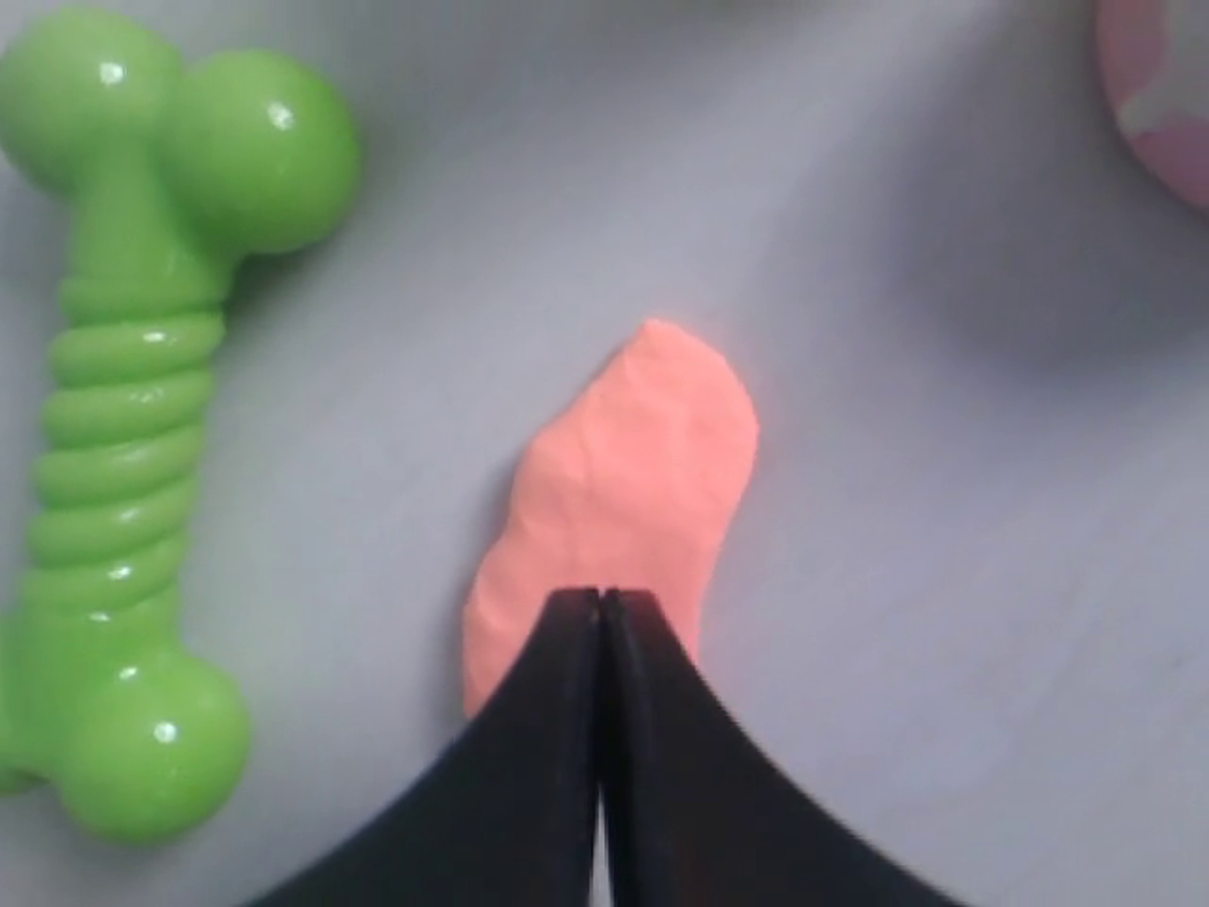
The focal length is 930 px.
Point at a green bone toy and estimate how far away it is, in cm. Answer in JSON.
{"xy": [223, 159], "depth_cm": 13.7}
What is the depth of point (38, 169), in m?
0.144
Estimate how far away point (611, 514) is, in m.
0.151
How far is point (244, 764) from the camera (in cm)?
16.3
